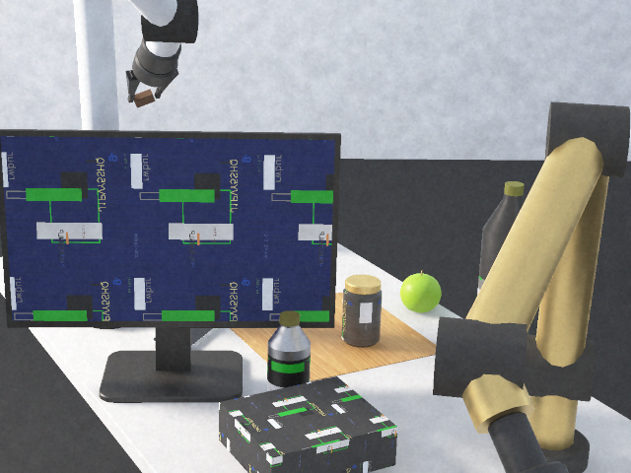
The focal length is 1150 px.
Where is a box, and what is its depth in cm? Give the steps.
Pixel: (308, 431)
Edge pixels: (219, 424), (393, 424)
Apparent span = 393 - 219 = 174 px
Real span: about 24.8 cm
Distance from the camera = focal length * real span / apparent span = 1150 * 24.8 / 174 = 163.9 cm
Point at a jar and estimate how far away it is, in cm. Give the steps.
Pixel: (362, 310)
Edge pixels: (360, 347), (363, 274)
Apparent span = sqrt((363 - 360)^2 + (347 - 274)^2) = 73 px
Real span: about 12.3 cm
Distance from the camera = focal length * real span / apparent span = 1150 * 12.3 / 73 = 193.8 cm
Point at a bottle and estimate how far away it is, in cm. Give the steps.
Pixel: (288, 354)
Edge pixels: (288, 310), (288, 386)
Apparent span = 386 - 310 = 76 px
Real span: about 11.3 cm
Distance from the camera = focal length * real span / apparent span = 1150 * 11.3 / 76 = 171.0 cm
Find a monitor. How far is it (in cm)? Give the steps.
Pixel: (169, 243)
Edge pixels: (167, 402), (170, 131)
Apparent span = sqrt((170 - 167)^2 + (402 - 131)^2) = 271 px
Real span: about 41.1 cm
Distance from the camera = focal length * real span / apparent span = 1150 * 41.1 / 271 = 174.4 cm
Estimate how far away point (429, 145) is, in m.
5.660
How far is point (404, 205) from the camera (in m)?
4.976
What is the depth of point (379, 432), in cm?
157.0
